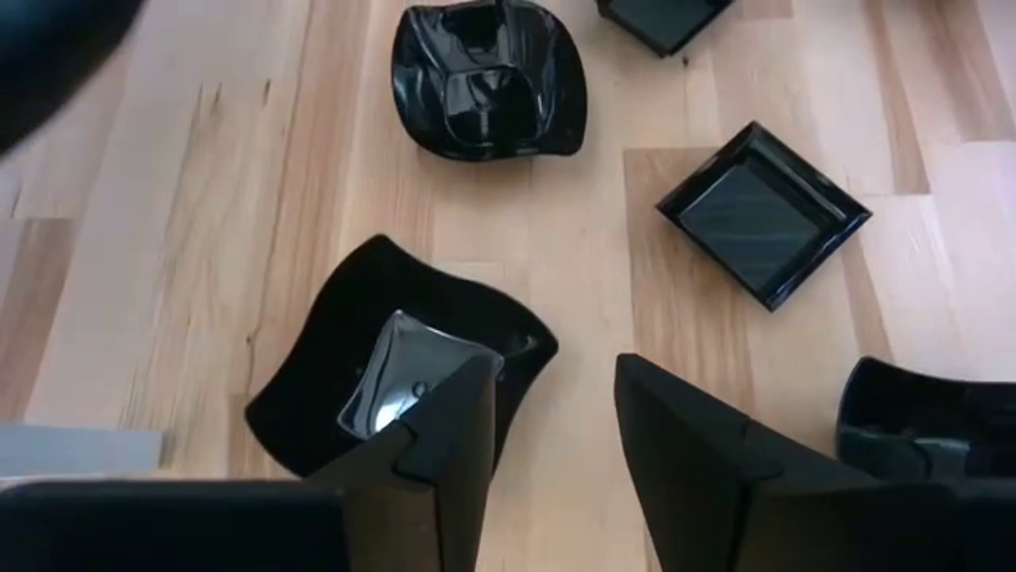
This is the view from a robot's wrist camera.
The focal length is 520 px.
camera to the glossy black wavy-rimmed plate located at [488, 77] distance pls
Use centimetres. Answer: approximately 22.1 centimetres
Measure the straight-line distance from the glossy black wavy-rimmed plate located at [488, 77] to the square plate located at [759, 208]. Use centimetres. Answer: approximately 12.9 centimetres
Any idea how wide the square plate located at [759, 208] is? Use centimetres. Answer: approximately 6.2 centimetres
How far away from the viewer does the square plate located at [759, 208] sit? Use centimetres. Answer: approximately 21.8 centimetres
